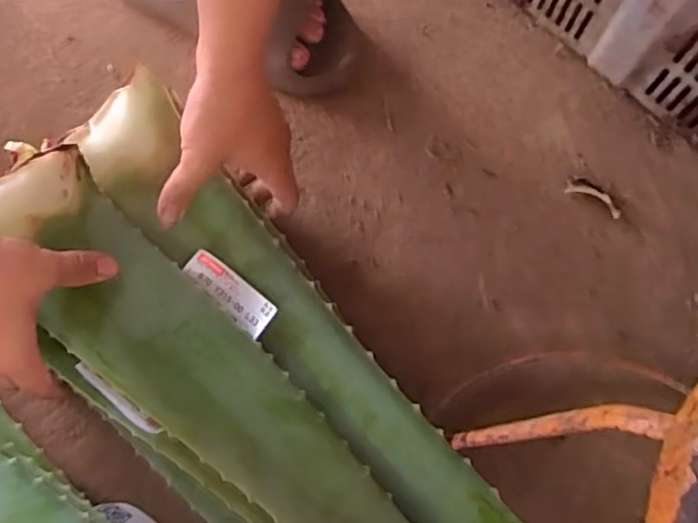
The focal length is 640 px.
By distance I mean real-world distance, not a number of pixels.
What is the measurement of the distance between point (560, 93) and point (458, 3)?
13.5cm

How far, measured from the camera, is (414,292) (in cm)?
52.7

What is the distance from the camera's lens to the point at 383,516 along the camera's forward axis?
400 mm

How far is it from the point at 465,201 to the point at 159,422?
1.049ft

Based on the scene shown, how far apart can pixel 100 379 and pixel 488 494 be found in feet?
0.858

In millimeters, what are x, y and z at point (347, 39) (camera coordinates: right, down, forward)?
(-5, -207, 604)

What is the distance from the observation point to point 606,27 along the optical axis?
1.913 ft

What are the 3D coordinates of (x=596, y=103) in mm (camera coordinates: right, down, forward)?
(226, -148, 641)

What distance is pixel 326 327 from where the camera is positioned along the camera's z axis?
17.73 inches

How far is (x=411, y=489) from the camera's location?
0.423 metres

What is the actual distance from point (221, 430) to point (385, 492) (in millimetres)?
111

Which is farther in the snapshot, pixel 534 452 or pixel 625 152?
pixel 625 152

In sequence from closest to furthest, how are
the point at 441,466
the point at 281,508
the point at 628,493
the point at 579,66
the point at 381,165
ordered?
the point at 281,508 → the point at 441,466 → the point at 628,493 → the point at 381,165 → the point at 579,66

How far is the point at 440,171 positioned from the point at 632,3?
19.3cm

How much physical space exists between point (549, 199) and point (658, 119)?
13.2 centimetres

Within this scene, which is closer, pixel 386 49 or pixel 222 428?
pixel 222 428

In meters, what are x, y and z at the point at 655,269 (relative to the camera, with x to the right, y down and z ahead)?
(0.253, 0.008, 0.586)

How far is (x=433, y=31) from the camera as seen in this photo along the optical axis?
0.637 m

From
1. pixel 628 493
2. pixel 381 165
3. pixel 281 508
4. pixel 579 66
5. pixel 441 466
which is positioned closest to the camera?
pixel 281 508

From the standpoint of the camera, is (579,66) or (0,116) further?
(579,66)

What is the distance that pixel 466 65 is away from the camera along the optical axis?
0.624 m

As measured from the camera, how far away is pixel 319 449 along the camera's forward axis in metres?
0.406

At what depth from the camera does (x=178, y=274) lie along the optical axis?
44.6 cm
